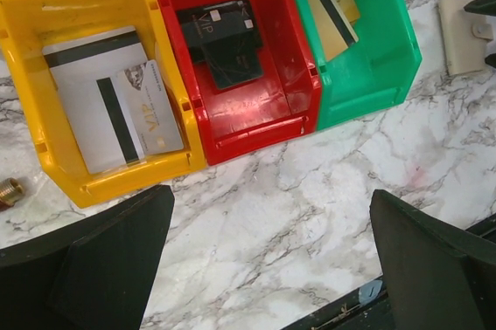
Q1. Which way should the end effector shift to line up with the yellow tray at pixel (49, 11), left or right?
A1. Left.

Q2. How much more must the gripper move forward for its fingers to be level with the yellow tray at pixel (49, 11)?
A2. Approx. 18.9 centimeters.

